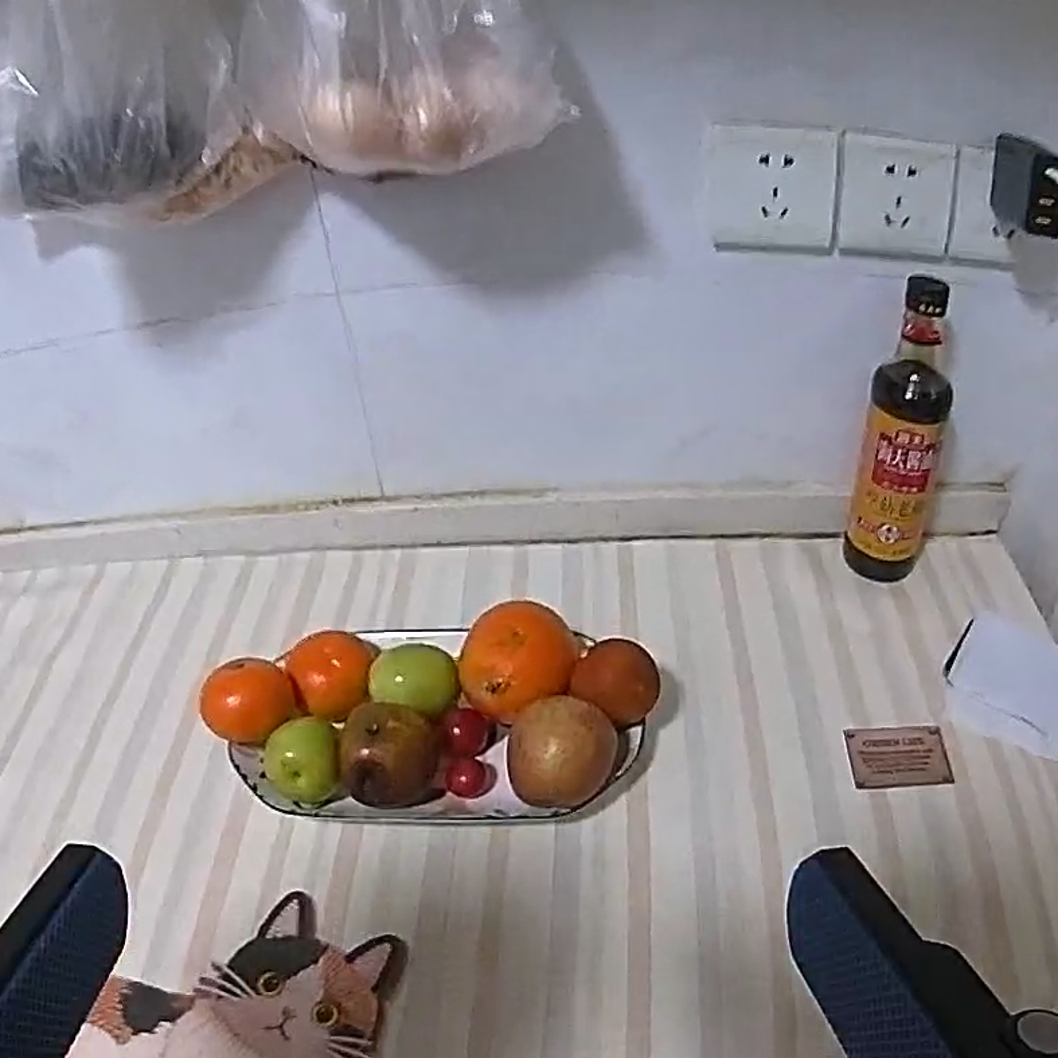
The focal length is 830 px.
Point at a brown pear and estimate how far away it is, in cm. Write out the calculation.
Position in the image: (562, 749)
Opposite edges: (508, 752), (619, 752)
Span in the image = 619 - 508 = 111 px
Actual span ~ 6.3 cm
Depth = focal length * actual span / span in the image = 830 * 6.3 / 111 = 47.1 cm
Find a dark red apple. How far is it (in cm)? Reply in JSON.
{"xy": [387, 756], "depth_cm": 47.9}
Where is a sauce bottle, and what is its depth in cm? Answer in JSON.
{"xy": [901, 440], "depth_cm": 52.3}
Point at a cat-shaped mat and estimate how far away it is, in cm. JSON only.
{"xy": [233, 1038], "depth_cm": 42.4}
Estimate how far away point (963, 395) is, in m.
0.56
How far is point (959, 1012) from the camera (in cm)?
7.1
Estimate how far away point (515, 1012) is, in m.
0.42
